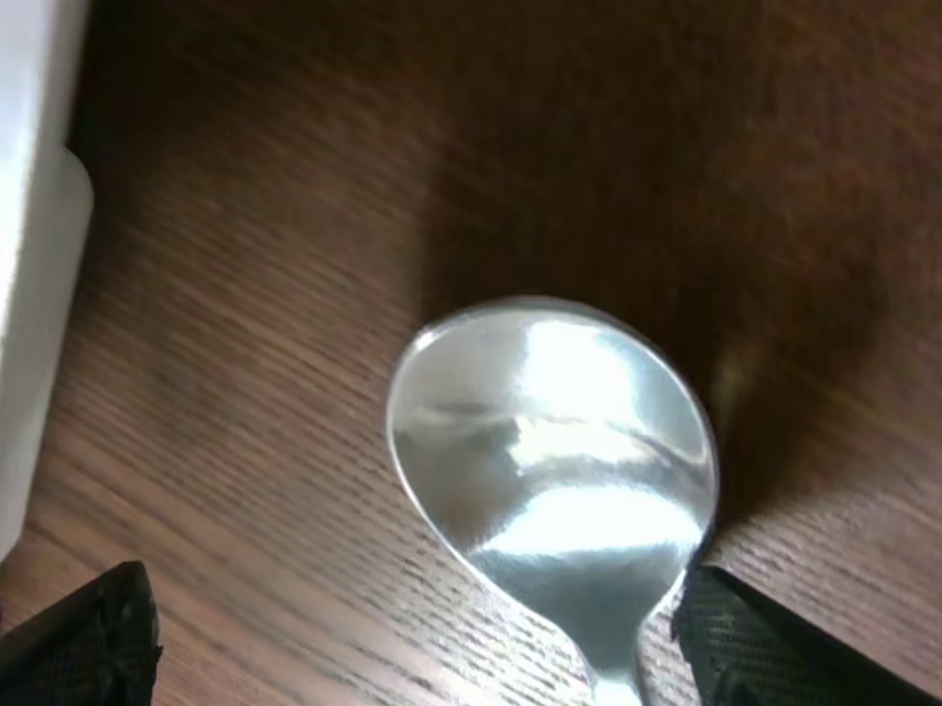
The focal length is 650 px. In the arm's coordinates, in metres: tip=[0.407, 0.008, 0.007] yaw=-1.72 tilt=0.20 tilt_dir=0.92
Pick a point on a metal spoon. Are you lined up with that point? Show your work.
Metal spoon: pixel (552, 444)
Spot straight below the gripper: (431, 535)
Gap right in the picture ≈ 0.019 m
Gap up in the picture ≈ 0.022 m
Picture right, in the arm's axes = (cos(yaw), sin(yaw)) = (cos(-1.72), sin(-1.72)) = (-0.149, -0.989)
Picture up, in the arm's axes = (-sin(yaw), cos(yaw)) = (0.989, -0.149)
Move = gap right · picture right + gap up · picture up = 0.019 · (-0.149, -0.989) + 0.022 · (0.989, -0.149) = (0.019, -0.022) m
Target = tip + move = (0.407, 0.008) + (0.019, -0.022) = (0.426, -0.014) m
Length of the move = √(0.019² + (-0.022)²) = 0.029 m
Lined up (within 0.02 m)? 0.029 ≥ 0.02, so no
